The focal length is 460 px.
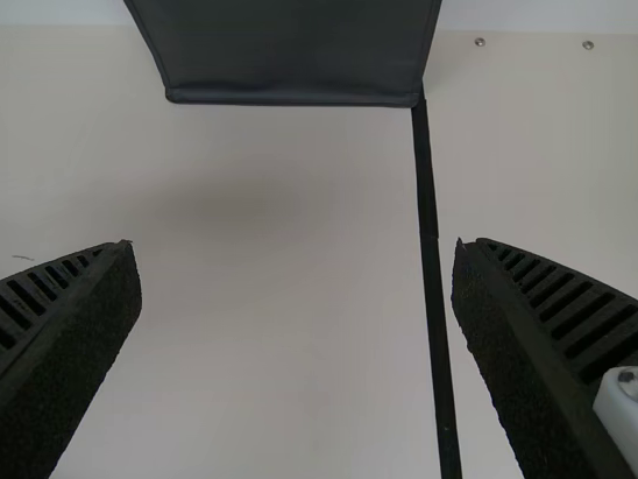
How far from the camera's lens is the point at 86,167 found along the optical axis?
504mm

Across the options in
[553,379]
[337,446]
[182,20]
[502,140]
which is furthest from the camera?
[502,140]

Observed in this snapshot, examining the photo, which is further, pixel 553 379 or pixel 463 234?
pixel 463 234

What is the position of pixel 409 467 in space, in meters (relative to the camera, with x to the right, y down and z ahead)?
(0.076, 0.192, 0.388)

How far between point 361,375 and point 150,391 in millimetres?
189

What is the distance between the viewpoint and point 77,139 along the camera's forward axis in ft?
1.70

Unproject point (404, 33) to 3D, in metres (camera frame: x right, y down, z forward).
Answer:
(0.084, -0.203, 0.440)

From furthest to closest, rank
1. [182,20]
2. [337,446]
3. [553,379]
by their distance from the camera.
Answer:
[182,20], [337,446], [553,379]

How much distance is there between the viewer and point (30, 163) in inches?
19.94

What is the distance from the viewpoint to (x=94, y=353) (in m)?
0.09

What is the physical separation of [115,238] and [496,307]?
454mm

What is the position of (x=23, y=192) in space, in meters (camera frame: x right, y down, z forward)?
(-0.317, -0.050, 0.492)

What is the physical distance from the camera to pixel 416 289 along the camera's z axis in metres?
0.45

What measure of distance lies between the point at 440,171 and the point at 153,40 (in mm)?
332

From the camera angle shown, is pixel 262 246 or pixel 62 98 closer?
pixel 262 246

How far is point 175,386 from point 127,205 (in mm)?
196

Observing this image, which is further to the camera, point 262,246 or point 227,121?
point 227,121

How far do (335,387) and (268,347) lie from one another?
71mm

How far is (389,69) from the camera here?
48.4 centimetres

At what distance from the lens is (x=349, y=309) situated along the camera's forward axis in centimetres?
44.1

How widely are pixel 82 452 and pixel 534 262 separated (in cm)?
42.6

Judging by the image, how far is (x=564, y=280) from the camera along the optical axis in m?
0.09

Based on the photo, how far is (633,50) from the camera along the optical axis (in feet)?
1.82
